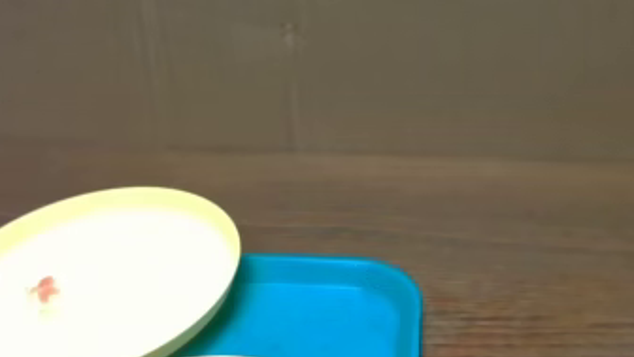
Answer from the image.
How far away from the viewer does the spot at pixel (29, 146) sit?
Approx. 709mm
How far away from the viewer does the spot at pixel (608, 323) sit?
Approx. 373mm
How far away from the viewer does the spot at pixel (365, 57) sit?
Approx. 608mm
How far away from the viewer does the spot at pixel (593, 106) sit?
Approx. 576mm
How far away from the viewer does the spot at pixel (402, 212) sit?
Approx. 523mm
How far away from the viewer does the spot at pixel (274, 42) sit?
Approx. 623mm
